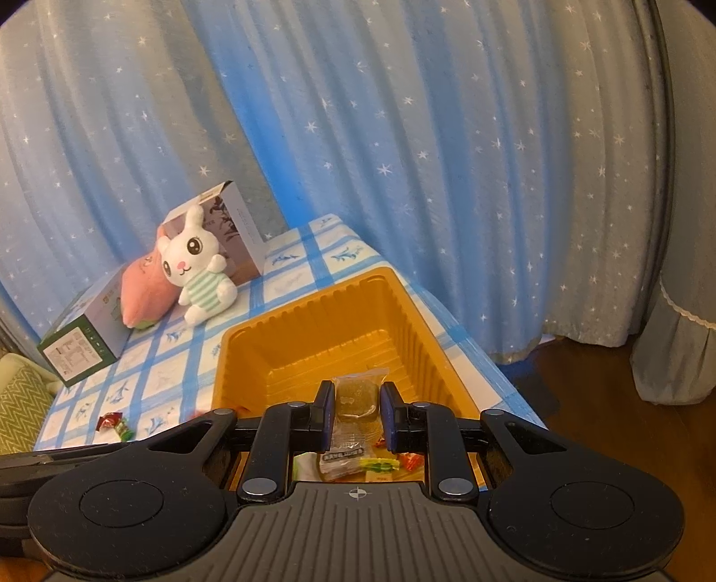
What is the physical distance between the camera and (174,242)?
1.722 feet

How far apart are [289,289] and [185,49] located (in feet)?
2.036

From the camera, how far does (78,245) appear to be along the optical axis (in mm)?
769

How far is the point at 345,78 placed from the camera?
0.611 metres

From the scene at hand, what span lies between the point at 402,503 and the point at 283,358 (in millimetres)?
367

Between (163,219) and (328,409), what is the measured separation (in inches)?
36.27

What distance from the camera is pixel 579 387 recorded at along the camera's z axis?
1002mm

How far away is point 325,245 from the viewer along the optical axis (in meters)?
0.653

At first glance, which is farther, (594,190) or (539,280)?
(539,280)

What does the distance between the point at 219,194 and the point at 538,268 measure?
0.903m

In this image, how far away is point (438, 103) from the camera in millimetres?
628

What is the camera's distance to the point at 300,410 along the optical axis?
0.322 ft

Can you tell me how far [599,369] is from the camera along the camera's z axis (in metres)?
1.016

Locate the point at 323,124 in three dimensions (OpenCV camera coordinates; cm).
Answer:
(-7.5, -42.3, 67.9)

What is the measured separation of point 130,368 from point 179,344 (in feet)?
0.414

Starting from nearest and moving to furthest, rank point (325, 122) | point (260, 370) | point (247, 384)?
point (247, 384) → point (260, 370) → point (325, 122)

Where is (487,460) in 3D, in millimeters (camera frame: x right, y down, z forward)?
(35, 40, 79)

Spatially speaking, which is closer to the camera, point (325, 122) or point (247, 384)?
point (247, 384)

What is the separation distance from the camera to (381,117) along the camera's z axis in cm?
66.7

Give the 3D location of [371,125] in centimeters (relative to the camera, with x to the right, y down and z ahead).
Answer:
(3.3, -41.9, 68.0)

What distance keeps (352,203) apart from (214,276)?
1.321 ft

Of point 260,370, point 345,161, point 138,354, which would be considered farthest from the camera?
point 345,161

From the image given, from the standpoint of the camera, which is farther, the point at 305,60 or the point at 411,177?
the point at 411,177
